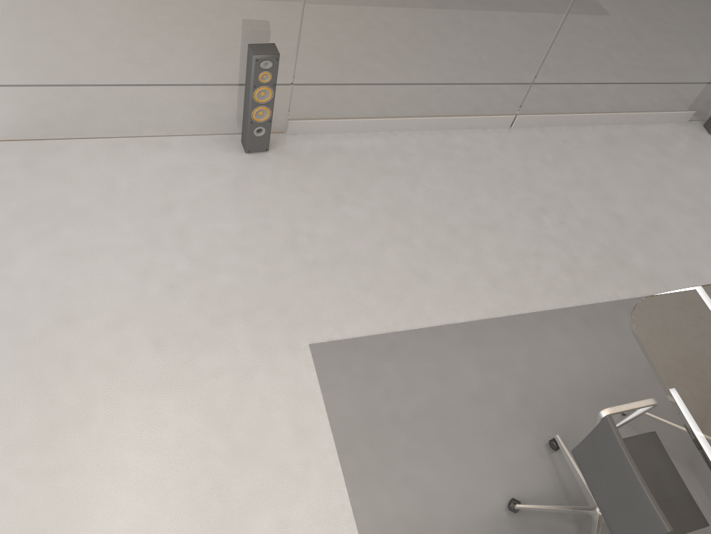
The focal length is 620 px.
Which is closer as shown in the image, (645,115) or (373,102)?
(373,102)

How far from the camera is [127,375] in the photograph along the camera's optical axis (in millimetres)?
2832

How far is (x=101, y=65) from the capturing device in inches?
131

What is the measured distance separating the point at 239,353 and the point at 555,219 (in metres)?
2.29

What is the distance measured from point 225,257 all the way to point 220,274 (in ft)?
0.40

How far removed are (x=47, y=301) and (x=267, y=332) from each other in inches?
42.0

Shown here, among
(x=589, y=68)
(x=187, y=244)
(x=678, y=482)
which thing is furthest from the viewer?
(x=589, y=68)

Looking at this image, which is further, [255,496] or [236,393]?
[236,393]

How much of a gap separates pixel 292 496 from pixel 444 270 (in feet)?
5.17

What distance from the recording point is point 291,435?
2.82 m

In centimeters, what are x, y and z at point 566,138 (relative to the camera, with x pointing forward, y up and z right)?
(466, 97, 159)

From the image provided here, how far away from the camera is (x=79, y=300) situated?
3.02 meters

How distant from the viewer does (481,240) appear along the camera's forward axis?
382 centimetres

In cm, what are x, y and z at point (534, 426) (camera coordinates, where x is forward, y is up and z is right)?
(309, -80, 90)

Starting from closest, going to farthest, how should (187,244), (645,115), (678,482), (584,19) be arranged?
1. (678,482)
2. (187,244)
3. (584,19)
4. (645,115)

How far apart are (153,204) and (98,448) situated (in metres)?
1.42

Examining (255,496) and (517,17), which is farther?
(517,17)

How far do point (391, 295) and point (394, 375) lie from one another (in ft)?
1.65

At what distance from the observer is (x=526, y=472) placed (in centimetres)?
293

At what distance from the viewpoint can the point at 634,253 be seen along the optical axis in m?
4.03

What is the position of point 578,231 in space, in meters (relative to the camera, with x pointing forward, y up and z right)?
(4.05, 0.23, 1.46)

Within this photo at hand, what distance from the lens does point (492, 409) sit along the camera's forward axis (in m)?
3.10

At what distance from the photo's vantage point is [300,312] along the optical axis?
10.6ft
